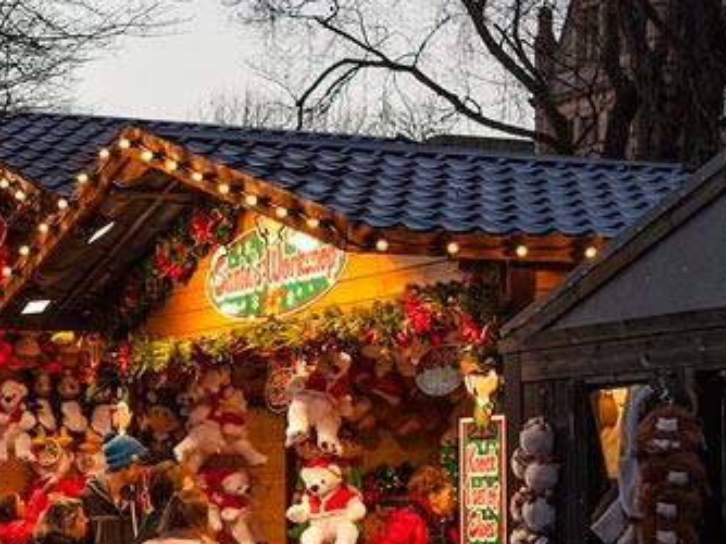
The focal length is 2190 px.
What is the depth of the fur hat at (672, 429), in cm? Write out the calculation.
Edges: (633, 436), (702, 436)
Real size ≈ 27.0 cm
Size in the image = 702 − 633 = 69 px
Distance from the camera = focal length × real size ÷ size in the image = 2190 × 27.0 ÷ 69 = 857.0 cm
